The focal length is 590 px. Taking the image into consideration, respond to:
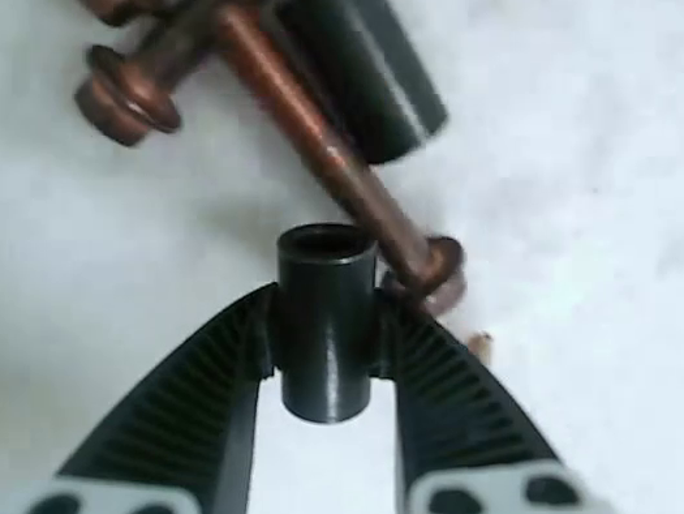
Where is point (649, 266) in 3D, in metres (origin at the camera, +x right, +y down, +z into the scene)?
(0.070, 0.002, 0.134)

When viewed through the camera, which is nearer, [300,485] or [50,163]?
[50,163]

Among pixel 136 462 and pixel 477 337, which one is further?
pixel 477 337

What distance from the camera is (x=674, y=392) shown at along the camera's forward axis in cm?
14.6

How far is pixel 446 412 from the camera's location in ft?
0.315

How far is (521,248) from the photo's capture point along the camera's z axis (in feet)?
0.435

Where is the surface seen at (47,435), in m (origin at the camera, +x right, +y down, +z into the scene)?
(-0.076, 0.046, 0.155)

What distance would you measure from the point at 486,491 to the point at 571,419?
82 mm

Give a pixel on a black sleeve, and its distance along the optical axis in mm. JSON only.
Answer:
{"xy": [326, 320], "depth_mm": 116}

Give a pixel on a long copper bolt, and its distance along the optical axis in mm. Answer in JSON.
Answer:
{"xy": [331, 162], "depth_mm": 113}

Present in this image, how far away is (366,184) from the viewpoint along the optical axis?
4.60 inches

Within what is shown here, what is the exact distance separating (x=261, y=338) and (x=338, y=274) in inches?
0.80

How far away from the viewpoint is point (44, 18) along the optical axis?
0.116 meters

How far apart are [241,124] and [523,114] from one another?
0.059 metres

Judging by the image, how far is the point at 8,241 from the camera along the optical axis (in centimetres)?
13.5

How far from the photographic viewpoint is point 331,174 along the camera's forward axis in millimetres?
114

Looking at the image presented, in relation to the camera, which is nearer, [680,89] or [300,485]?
[680,89]

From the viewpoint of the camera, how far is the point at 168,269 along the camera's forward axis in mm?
136

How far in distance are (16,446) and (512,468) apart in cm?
13.3
